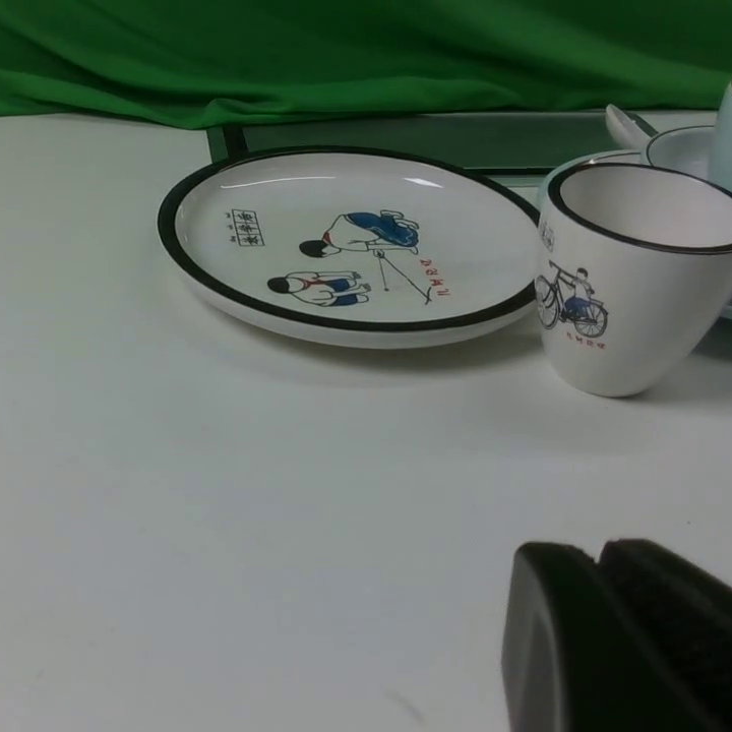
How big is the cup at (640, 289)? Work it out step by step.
True span ≈ 9.2 cm
Opposite edges: (623, 396), (661, 169)
Span in the image = √((661 - 623)² + (396 - 169)²) = 230 px
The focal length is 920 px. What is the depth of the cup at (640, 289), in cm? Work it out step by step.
Depth = focal length · true span / span in the image = 920 · 9.2 / 230 = 36.8 cm
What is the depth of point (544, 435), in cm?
35.0
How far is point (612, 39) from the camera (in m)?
0.617
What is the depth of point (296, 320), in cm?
36.2
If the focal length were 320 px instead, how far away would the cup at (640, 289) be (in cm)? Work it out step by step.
Depth = focal length · true span / span in the image = 320 · 9.2 / 230 = 12.8 cm
